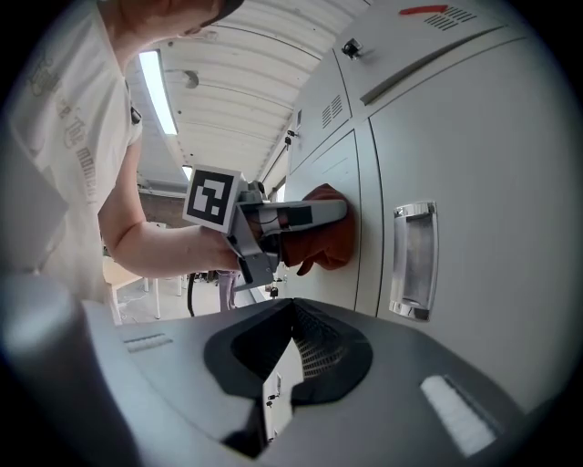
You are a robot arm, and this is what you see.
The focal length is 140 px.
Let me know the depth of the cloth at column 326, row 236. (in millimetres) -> 160 millimetres
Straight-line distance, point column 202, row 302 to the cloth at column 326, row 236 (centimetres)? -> 348.4 centimetres
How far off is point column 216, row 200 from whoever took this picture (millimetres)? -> 125 millimetres
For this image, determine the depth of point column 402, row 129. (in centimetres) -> 10.5 centimetres
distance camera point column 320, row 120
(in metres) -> 0.266 metres
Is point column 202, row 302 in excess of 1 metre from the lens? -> Yes
